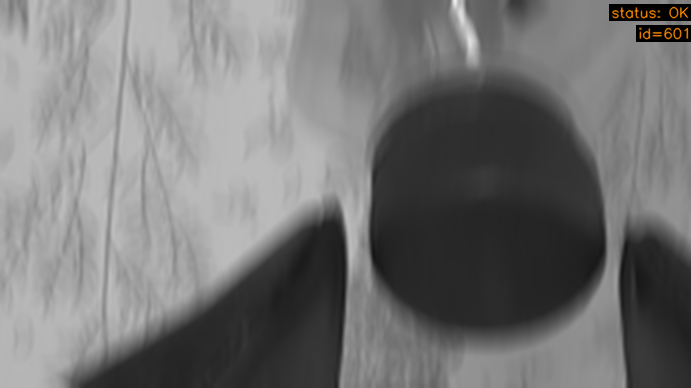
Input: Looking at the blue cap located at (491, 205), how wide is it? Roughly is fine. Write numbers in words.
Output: twenty-nine millimetres
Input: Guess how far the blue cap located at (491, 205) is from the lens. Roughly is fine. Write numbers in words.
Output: one hundred thirty-five millimetres
